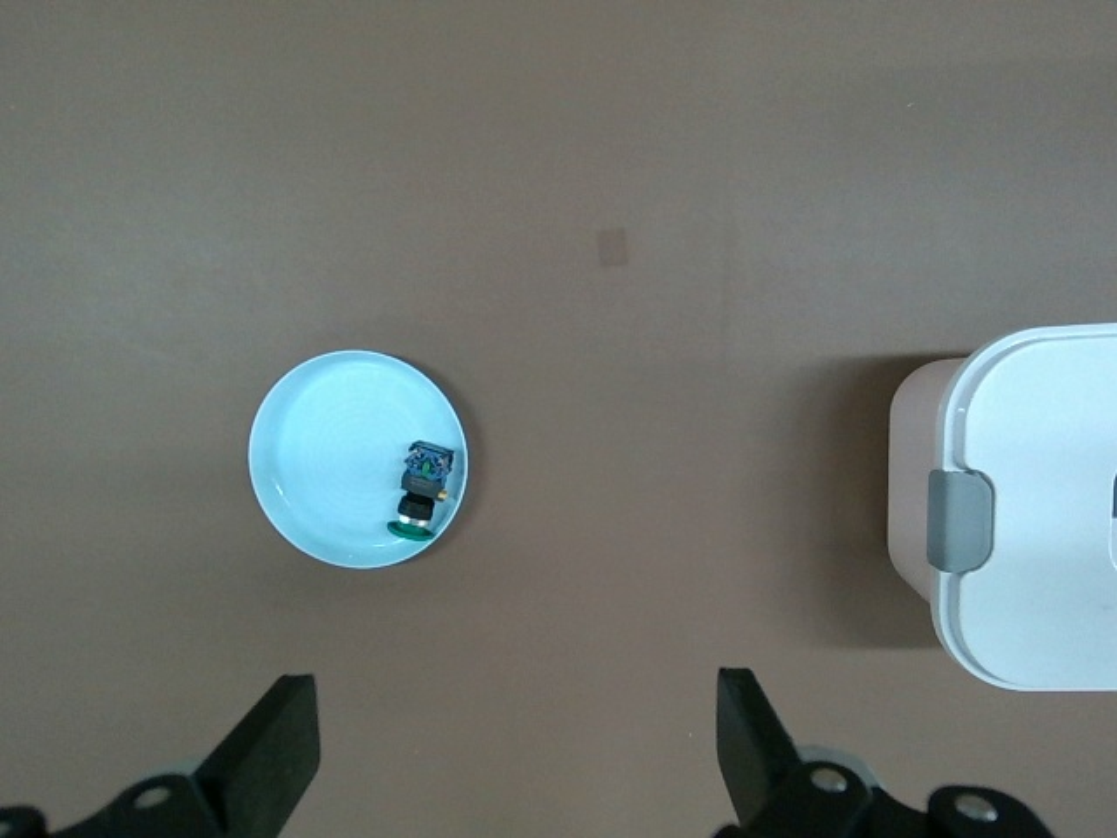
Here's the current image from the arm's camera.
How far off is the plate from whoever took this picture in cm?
57.6 cm
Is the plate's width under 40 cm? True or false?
true
